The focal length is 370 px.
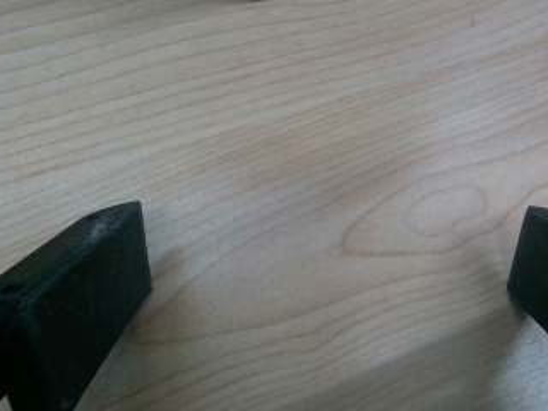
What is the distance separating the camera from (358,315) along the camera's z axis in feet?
0.303

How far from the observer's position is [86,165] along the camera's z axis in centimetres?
11.5

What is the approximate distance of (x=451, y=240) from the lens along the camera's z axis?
0.099 meters

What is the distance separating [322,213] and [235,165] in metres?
0.030

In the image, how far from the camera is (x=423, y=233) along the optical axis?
0.101 metres

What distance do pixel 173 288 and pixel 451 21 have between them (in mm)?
135

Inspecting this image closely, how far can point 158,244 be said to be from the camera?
0.103 m

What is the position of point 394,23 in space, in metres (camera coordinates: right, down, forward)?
(0.045, -0.068, 0.136)

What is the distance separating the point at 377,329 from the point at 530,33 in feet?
0.407

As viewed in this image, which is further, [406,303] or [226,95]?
[226,95]

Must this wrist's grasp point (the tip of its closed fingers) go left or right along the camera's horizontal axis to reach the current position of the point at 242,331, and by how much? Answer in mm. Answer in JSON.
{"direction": "left", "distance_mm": 24}

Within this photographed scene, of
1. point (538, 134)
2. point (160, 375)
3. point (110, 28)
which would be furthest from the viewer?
point (110, 28)

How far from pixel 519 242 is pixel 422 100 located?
0.195 ft

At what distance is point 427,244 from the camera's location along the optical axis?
99 millimetres

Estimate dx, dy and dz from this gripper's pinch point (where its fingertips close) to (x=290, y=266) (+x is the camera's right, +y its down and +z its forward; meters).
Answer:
(-0.012, 0.009, -0.014)

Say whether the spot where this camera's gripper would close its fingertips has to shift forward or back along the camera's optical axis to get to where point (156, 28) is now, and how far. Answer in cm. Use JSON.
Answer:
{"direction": "forward", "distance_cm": 2.6}

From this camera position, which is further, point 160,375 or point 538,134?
point 538,134

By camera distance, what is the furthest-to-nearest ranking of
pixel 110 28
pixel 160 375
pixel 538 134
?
pixel 110 28
pixel 538 134
pixel 160 375

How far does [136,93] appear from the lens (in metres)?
0.126

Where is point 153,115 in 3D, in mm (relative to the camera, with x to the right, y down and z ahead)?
(-39, -29, 122)

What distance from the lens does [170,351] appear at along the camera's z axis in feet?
0.300

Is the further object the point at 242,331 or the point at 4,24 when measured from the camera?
the point at 4,24

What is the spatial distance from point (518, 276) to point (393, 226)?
3.2 cm

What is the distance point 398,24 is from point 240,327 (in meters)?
0.120

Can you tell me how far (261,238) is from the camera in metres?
0.102

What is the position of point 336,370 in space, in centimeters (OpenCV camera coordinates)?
(1.5, 3.9, 8.7)

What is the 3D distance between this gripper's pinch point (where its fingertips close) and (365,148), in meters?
0.028
